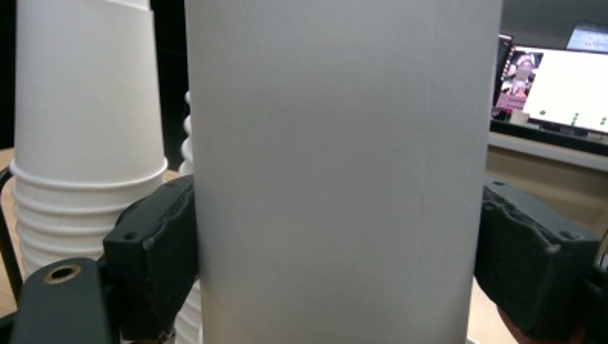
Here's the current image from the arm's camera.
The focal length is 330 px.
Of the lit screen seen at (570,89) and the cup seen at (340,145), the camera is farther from the lit screen.
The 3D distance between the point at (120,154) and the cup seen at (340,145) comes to 0.17 m.
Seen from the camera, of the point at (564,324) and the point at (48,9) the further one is the point at (48,9).
